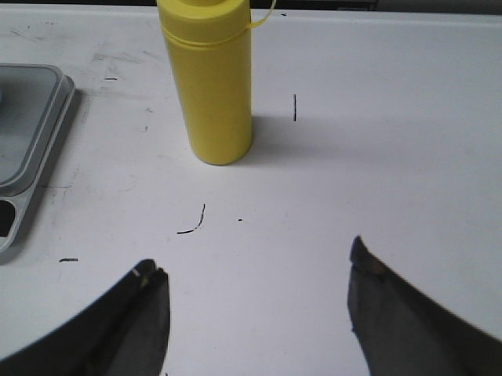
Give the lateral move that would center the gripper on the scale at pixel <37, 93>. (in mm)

Maybe 211 mm to the left.

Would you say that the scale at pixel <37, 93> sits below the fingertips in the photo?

No.

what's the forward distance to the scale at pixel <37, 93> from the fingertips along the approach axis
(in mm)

285 mm more.

